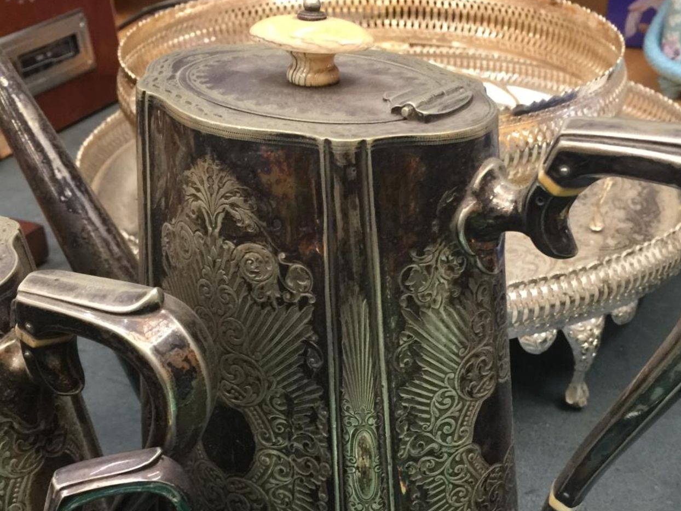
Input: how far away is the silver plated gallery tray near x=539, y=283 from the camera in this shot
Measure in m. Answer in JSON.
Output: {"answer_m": 0.606}
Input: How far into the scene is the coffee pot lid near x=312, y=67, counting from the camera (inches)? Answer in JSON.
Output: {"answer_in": 17.8}
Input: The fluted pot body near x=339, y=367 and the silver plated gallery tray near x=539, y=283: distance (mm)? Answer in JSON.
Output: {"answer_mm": 176}
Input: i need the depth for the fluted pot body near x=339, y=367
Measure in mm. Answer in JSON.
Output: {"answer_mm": 453}
